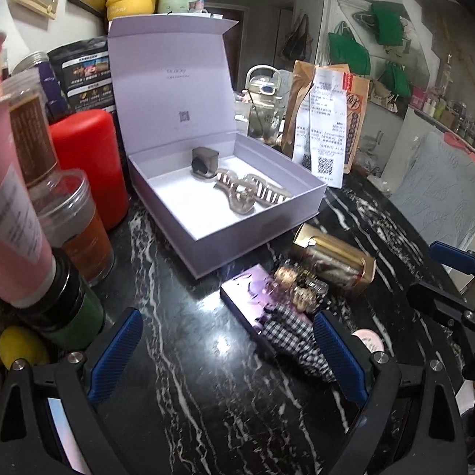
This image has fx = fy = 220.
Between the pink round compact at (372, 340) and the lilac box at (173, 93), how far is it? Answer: 441 millimeters
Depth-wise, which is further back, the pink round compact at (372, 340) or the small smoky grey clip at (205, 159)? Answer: the small smoky grey clip
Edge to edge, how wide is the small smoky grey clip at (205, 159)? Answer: 45 millimeters
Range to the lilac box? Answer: 303 millimeters
